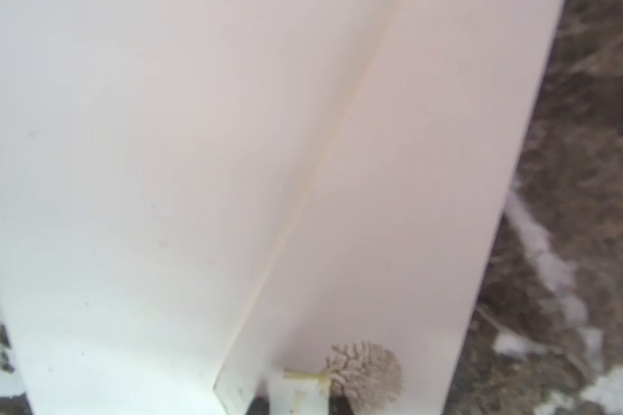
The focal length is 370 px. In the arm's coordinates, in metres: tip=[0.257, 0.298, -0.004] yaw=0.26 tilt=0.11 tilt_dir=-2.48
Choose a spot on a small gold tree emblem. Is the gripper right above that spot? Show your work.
Small gold tree emblem: pixel (366, 374)
Where the gripper would land: (292, 388)
Offset right in the picture ≈ 0.019 m
Offset up in the picture ≈ 0.007 m
Picture right, in the arm's axes = (cos(yaw), sin(yaw)) = (cos(0.26), sin(0.26)) = (0.966, 0.257)
Picture up, in the arm's axes = (-sin(yaw), cos(yaw)) = (-0.257, 0.966)
Move = offset right * picture right + offset up * picture up = 0.019 * (0.966, 0.257) + 0.007 * (-0.257, 0.966) = (0.017, 0.012) m
New position = tip + move = (0.257, 0.298) + (0.017, 0.012) = (0.274, 0.310) m
Distance to move = sqrt(0.017^2 + 0.012^2) = 0.021 m
Lined up (within 0.02 m)? 0.021 >= 0.02, so no
